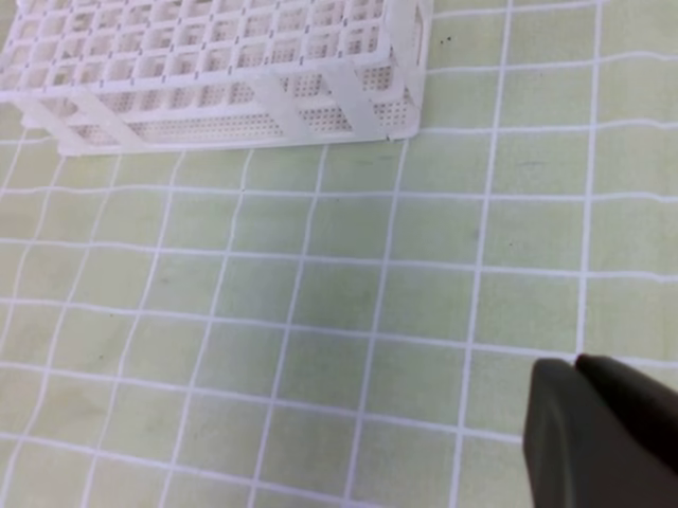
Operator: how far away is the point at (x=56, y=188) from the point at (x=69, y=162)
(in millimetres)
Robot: Estimated: 20 millimetres.
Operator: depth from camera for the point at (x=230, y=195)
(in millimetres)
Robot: Its depth is about 382 millimetres.
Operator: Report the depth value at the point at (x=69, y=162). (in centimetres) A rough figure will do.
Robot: 44 centimetres, roughly.
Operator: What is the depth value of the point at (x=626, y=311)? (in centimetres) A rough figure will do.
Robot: It's 29 centimetres away.
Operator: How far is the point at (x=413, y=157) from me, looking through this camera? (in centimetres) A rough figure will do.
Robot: About 35 centimetres from the camera.
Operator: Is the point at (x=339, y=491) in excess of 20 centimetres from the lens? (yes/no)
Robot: yes
